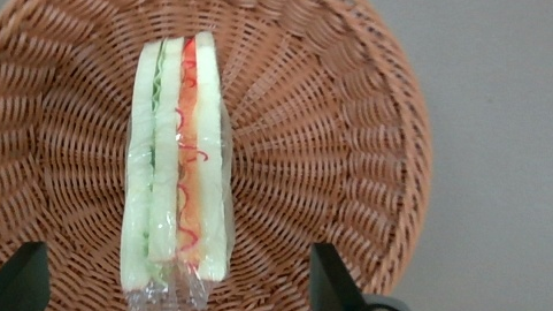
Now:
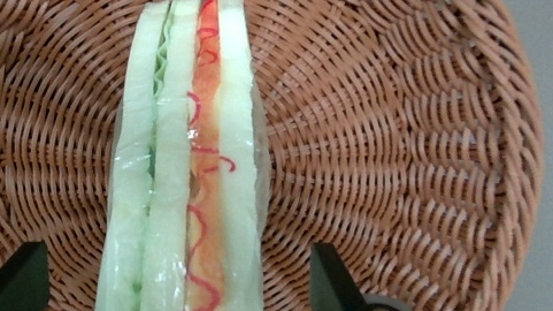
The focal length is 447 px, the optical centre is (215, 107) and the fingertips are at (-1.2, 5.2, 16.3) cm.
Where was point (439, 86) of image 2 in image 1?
[361, 94]
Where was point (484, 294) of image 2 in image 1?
[396, 243]
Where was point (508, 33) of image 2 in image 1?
[399, 58]
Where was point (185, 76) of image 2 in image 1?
[173, 97]
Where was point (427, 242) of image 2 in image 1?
[362, 210]
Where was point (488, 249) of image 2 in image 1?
[398, 211]
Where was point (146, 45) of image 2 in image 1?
[146, 75]
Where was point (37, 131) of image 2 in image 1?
[67, 140]
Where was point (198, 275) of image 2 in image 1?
[184, 227]
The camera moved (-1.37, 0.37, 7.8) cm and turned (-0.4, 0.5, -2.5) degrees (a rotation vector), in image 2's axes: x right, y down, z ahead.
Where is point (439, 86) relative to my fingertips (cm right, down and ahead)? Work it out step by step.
In image 1: (361, 94)
Lens distortion: small
Corrected for the turn = (361, 94) rotated by (0.4, -0.5, 2.5) degrees = (357, 97)
Disparity in x = 357 − 439 = -82 px
Pixels from centre = 357 − 215 = 142 px
Depth = (focal length × move right − pixels from centre × move ahead) ÷ disparity = (447 × (-1.37) − 142 × 7.8) ÷ (-82) = (-612.39 − 1107.6) ÷ (-82) = -1719.99 ÷ (-82) = 21.0 cm
Right of the camera = (x − centre x) × depth ÷ focal length = (439 − 215) × 21.0 ÷ 447 = 10.5 cm
Down from the camera = (y − centre y) × depth ÷ focal length = (86 − 107) × 21.0 ÷ 447 = -1.0 cm
Offset = (right, down, depth) − fingertips = (10.5, -1.0, 21.0) − (-1.2, 5.2, 16.3) = (11.7, -6.2, 4.7) cm
Would the fingertips close on that exact spot? no
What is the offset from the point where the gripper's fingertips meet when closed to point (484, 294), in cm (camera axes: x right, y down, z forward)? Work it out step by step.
In image 1: (396, 243)
Lens distortion: small
Corrected for the turn = (396, 243) rotated by (0.4, -0.5, 2.5) degrees = (385, 247)
Disparity in x = 385 − 484 = -99 px
Pixels from centre = 385 − 215 = 170 px
Depth = (focal length × move right − pixels from centre × move ahead) ÷ disparity = (447 × (-1.37) − 170 × 7.8) ÷ (-99) = (-612.39 − 1326) ÷ (-99) = -1938.39 ÷ (-99) = 19.6 cm
Right of the camera = (x − centre x) × depth ÷ focal length = (484 − 215) × 19.6 ÷ 447 = 11.8 cm
Down from the camera = (y − centre y) × depth ÷ focal length = (294 − 107) × 19.6 ÷ 447 = 8.2 cm
Offset = (right, down, depth) − fingertips = (11.8, 8.2, 19.6) − (-1.2, 5.2, 16.3) = (13.0, 3.0, 3.3) cm
Would the fingertips close on that exact spot? no
